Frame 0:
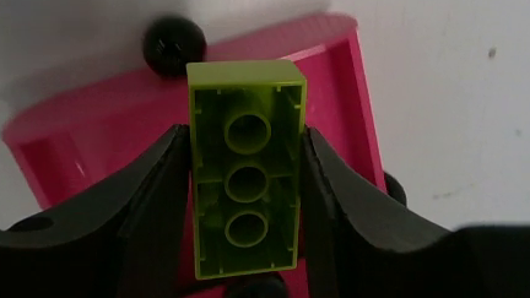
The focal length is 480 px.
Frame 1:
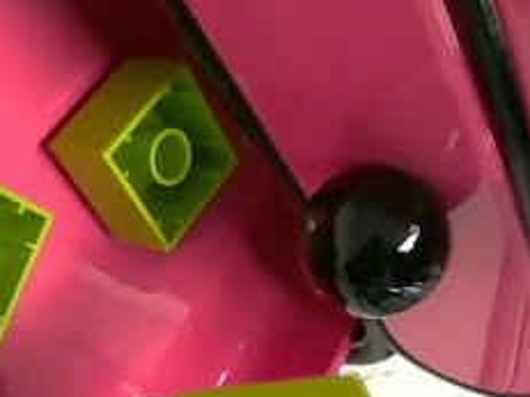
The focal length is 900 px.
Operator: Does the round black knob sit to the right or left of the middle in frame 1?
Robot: Right
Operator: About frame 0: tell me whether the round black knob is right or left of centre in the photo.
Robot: Left
